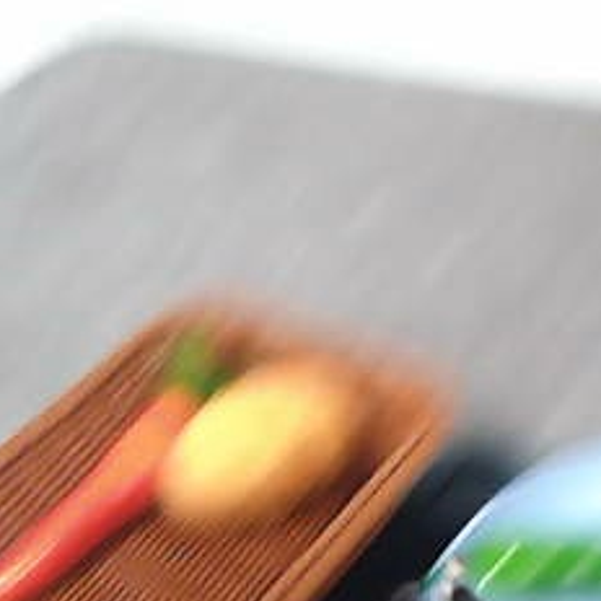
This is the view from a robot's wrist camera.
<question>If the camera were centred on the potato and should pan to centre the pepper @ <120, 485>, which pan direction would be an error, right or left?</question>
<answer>Right.</answer>
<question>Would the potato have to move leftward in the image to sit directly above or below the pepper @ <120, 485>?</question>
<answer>Yes.</answer>
